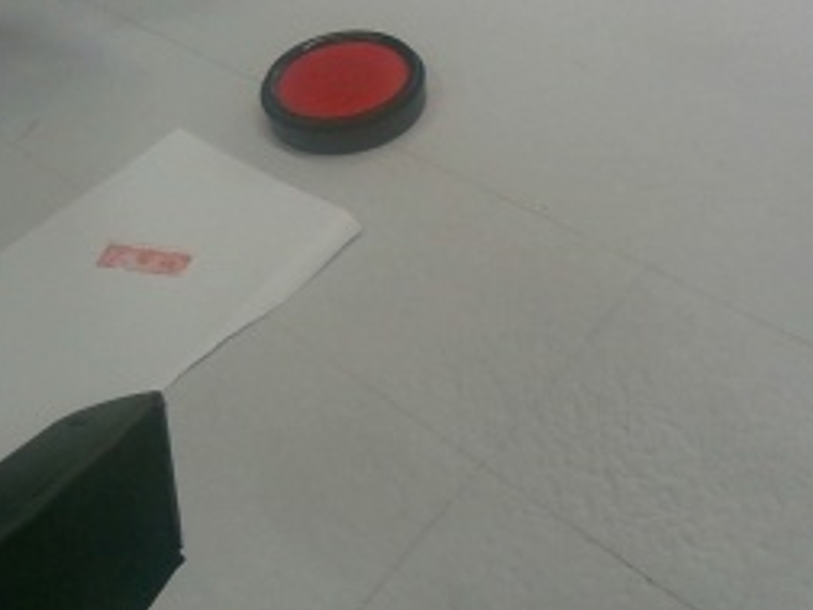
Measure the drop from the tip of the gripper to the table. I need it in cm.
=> 8.2
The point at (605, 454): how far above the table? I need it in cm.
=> 0.0
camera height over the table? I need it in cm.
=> 18.0
